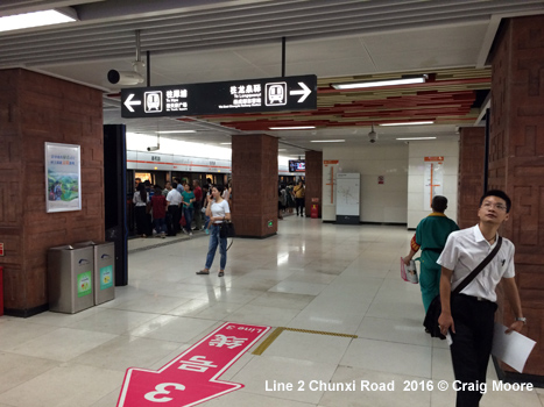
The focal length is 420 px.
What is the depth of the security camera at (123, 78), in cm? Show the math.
Endpoints: (106, 76), (143, 79)
Real span ≈ 39.2 cm
Span in pixels = √((143 − 106)² + (79 − 76)²) = 37 px
Depth = focal length × real span ÷ span in pixels = 420 × 39.2 ÷ 37 = 445.0 cm
